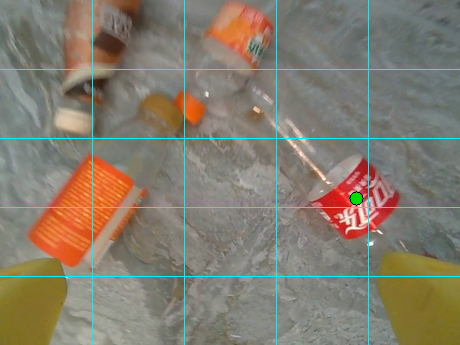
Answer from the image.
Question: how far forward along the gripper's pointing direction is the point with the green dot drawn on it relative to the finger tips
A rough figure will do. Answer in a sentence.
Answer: The forward offset of the point with the green dot drawn on it from the gripper's fingertips along the gripper's axis is 14 centimetres.

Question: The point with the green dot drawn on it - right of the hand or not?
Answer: yes

